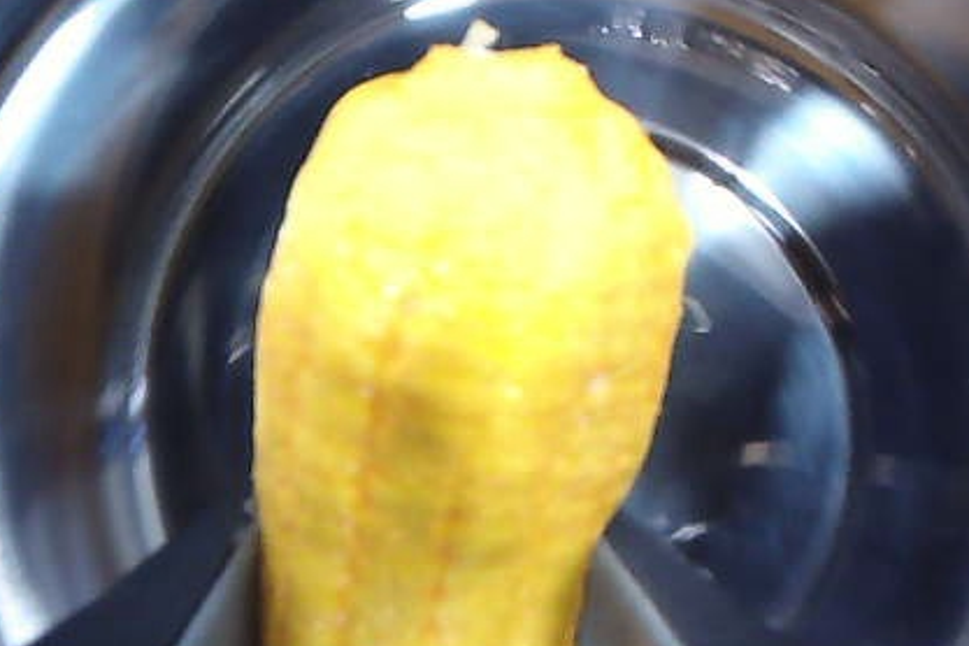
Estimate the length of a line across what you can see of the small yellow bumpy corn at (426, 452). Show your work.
Real size ≈ 3.7 cm
Edges: (255, 429), (632, 481)
Size in pixels = √((632 - 255)² + (481 - 429)²) = 381 px
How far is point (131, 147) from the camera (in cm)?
19.9
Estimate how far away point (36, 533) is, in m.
0.200
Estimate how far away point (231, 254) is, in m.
0.237
